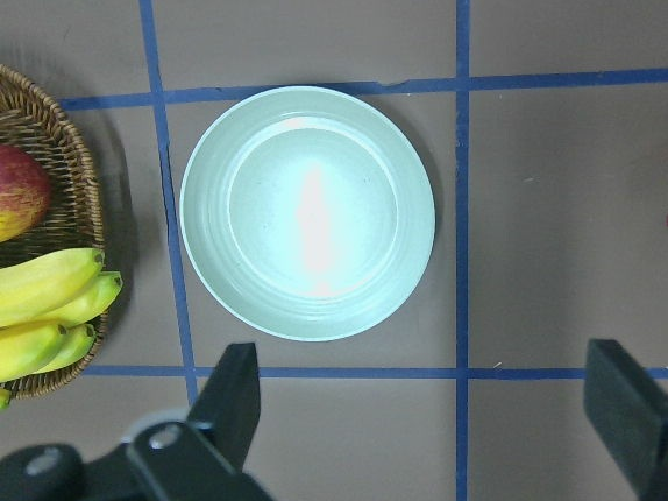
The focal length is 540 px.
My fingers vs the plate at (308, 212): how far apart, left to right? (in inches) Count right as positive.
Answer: -3.0
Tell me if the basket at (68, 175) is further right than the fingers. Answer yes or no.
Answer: No
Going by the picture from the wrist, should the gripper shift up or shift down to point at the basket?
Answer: up
